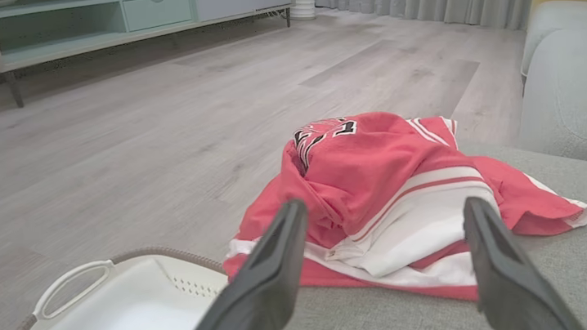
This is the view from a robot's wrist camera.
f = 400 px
Input: Can the camera see the TV cabinet right now?
Output: yes
Input: What's the depth to the point at <65, 234>?
Output: about 1.00 metres
Input: How distant is the point at <312, 56> from the garment at <391, 200>?
Output: about 2.19 metres
